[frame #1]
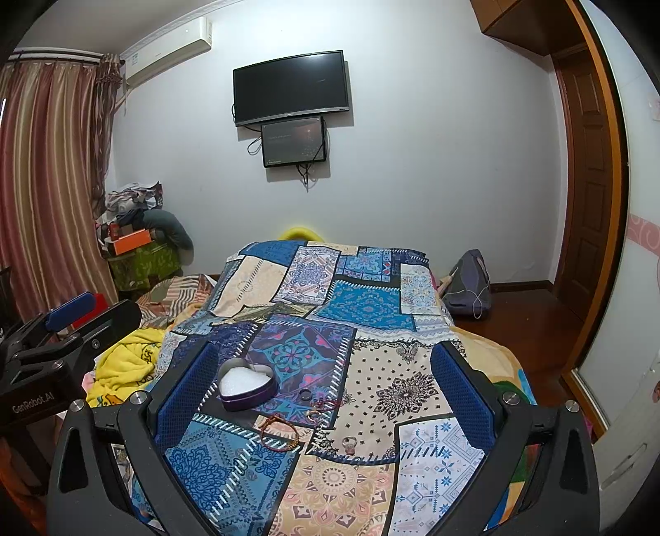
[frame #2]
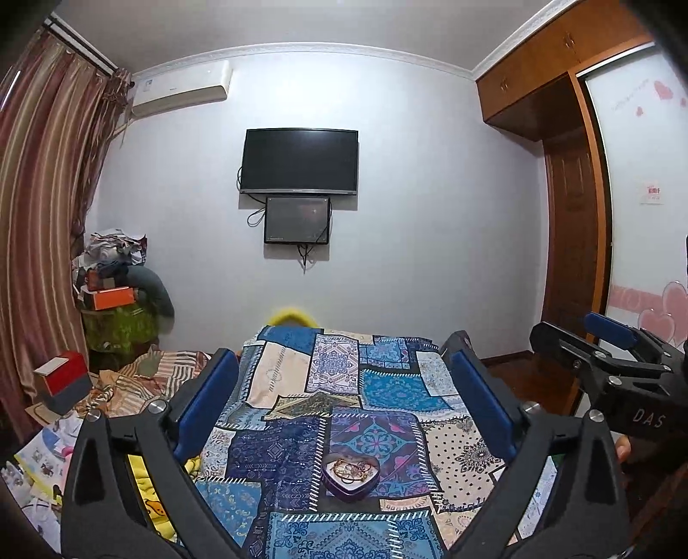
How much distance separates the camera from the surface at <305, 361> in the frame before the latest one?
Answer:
From where the picture was taken, the surface at <305, 361> in the frame before the latest one is about 0.429 m away.
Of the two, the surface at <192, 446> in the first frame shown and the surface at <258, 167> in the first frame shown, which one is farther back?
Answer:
Comparing the surface at <192, 446> in the first frame shown with the surface at <258, 167> in the first frame shown, the object at greater depth is the surface at <258, 167> in the first frame shown.
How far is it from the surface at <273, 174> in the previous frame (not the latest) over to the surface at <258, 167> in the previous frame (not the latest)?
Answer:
Going straight from the surface at <273, 174> in the previous frame (not the latest) to the surface at <258, 167> in the previous frame (not the latest) covers 0.117 m.
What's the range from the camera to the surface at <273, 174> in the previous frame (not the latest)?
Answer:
Seen from the camera, the surface at <273, 174> in the previous frame (not the latest) lies at a depth of 1.526 m.
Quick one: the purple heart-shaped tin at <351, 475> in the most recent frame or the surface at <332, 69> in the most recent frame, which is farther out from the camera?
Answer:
Between the surface at <332, 69> in the most recent frame and the purple heart-shaped tin at <351, 475> in the most recent frame, the object deeper in the scene is the surface at <332, 69> in the most recent frame.
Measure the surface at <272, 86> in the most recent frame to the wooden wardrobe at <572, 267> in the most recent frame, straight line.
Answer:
The wooden wardrobe at <572, 267> in the most recent frame lies at a distance from the surface at <272, 86> in the most recent frame of about 2.582 m.
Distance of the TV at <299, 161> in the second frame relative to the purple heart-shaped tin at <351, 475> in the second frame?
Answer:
Measured in 3D, the distance from the purple heart-shaped tin at <351, 475> in the second frame to the TV at <299, 161> in the second frame is 1.557 m.
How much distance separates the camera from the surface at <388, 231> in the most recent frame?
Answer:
Relative to the camera, the surface at <388, 231> in the most recent frame sits at a depth of 1.666 m.
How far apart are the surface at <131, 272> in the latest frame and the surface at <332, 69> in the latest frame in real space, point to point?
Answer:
The distance separating the surface at <131, 272> in the latest frame and the surface at <332, 69> in the latest frame is roughly 1.912 m.
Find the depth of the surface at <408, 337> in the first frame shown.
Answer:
The surface at <408, 337> in the first frame shown is at a depth of 0.475 m.
